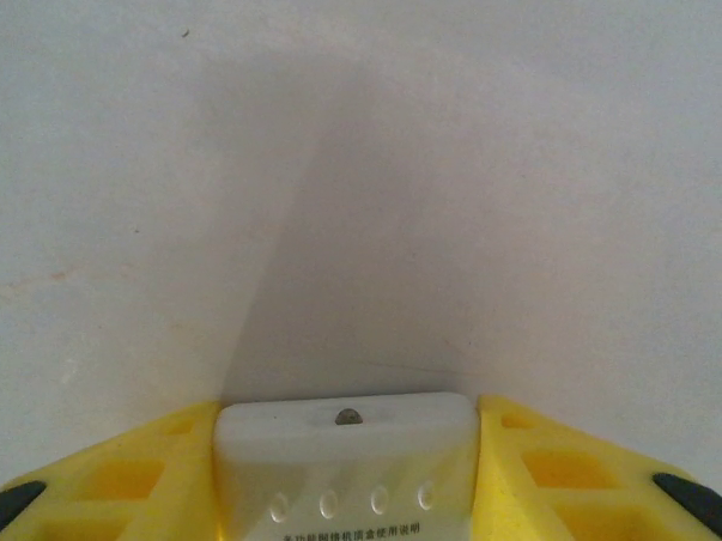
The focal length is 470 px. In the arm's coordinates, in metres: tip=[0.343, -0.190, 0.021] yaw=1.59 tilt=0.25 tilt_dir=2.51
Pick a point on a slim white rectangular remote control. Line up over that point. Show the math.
Slim white rectangular remote control: pixel (380, 468)
Where the gripper would land: (347, 428)
Offset right in the image: about 0.003 m
Offset up in the image: about 0.002 m
Image right, in the arm's axes = (cos(yaw), sin(yaw)) = (cos(1.59), sin(1.59)) = (-0.019, 1.000)
Image up, in the arm's axes = (-sin(yaw), cos(yaw)) = (-1.000, -0.019)
Move = offset right * image right + offset up * image up = 0.003 * (-0.019, 1.000) + 0.002 * (-1.000, -0.019) = (-0.002, 0.003) m
Goal = tip + move = (0.343, -0.190) + (-0.002, 0.003) = (0.341, -0.187) m
Length of the move = sqrt((-0.002)^2 + 0.003^2) = 0.004 m
Lined up before moving (within 0.02 m)? 0.004 < 0.02, so yes
